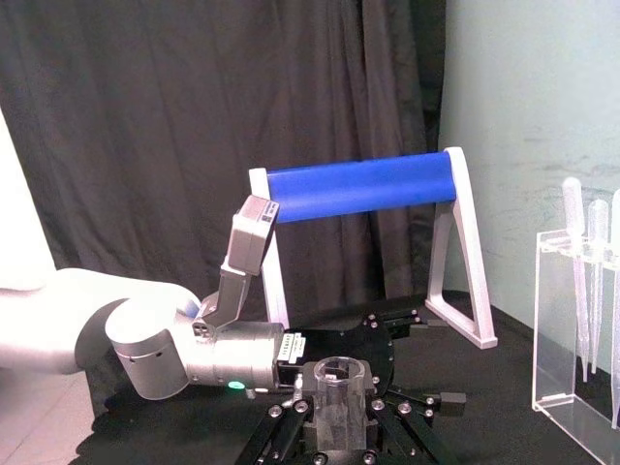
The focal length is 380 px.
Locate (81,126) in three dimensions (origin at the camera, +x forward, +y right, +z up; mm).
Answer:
(1145, -703, 341)

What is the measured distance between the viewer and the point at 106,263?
1.219 m

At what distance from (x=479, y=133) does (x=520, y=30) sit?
10.78 inches

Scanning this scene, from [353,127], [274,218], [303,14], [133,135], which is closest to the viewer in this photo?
[274,218]

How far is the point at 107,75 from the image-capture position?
1.115 meters

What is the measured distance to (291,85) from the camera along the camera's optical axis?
1096 mm

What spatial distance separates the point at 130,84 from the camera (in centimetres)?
111.8

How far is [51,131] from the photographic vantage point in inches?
45.31

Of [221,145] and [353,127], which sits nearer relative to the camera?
[353,127]

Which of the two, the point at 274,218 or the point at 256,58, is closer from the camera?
the point at 274,218

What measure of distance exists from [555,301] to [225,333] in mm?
316

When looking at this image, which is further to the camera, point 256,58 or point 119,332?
point 256,58

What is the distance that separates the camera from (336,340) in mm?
331

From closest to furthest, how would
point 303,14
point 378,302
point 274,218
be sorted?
point 274,218 → point 378,302 → point 303,14

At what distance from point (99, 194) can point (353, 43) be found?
87.4 centimetres

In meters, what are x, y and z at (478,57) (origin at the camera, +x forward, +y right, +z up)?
(1.024, 0.444, 0.491)

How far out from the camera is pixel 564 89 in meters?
0.777

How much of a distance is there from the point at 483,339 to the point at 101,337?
47.3 centimetres

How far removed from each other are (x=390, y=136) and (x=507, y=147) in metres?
0.362

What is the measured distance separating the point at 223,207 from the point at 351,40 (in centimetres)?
59.0

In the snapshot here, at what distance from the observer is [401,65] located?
81.0cm

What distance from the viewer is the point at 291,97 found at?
110.1cm

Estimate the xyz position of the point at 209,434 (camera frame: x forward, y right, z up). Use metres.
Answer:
(0.421, -0.116, -0.218)
